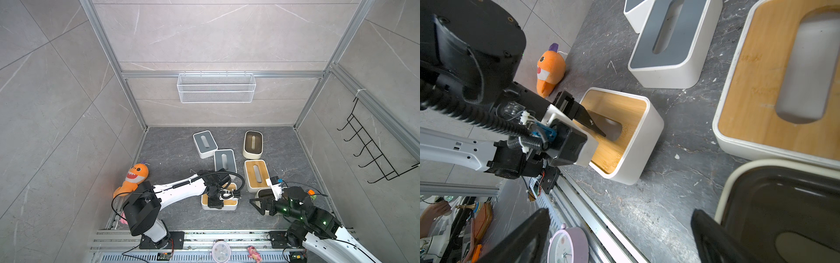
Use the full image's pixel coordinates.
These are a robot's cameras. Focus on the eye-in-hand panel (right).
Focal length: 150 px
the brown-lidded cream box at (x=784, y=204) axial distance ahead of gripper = 2.0 centimeters
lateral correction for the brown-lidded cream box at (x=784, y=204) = right
